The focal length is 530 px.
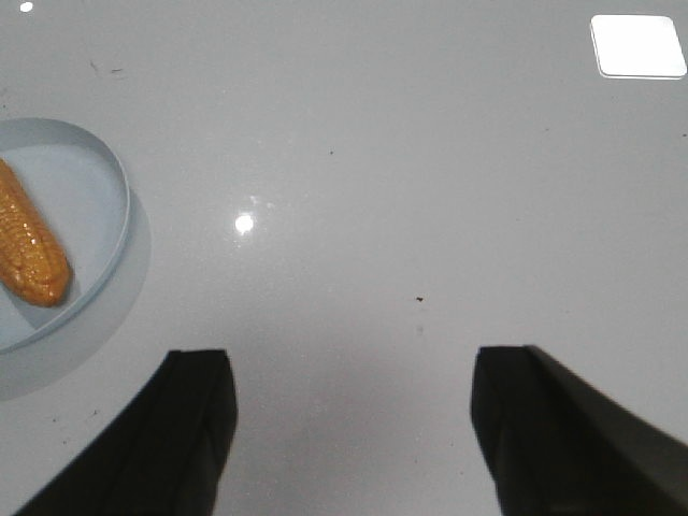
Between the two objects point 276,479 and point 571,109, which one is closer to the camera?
point 276,479

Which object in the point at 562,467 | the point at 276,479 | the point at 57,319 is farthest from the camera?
the point at 57,319

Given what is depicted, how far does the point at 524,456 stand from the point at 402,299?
0.838 feet

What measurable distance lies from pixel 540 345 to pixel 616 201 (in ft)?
0.40

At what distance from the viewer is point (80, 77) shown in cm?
44.4

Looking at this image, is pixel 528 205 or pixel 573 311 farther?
pixel 528 205

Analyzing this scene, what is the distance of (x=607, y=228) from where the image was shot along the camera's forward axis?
357 mm

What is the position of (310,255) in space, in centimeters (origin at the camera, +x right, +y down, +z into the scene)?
(-2.1, 0.7, 35.7)

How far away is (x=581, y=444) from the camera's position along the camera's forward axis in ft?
0.27

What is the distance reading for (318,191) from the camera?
0.38m

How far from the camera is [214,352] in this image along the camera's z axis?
107 mm

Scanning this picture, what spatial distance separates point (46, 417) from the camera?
0.31m

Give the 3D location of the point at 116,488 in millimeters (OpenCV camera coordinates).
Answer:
(-31, 34, 75)

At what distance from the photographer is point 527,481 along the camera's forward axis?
8.3cm

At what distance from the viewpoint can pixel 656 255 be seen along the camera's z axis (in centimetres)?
34.7

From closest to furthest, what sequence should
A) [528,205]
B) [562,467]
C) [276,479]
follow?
[562,467], [276,479], [528,205]

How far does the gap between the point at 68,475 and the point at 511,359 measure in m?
0.08

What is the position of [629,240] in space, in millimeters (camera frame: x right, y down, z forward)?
(191, -4, 353)

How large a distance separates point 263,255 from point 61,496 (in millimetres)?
288

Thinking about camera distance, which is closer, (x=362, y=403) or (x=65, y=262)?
(x=362, y=403)

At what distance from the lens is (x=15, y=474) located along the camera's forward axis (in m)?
0.30

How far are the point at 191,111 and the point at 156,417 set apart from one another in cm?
36.9

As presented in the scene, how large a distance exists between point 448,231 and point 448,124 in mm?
95
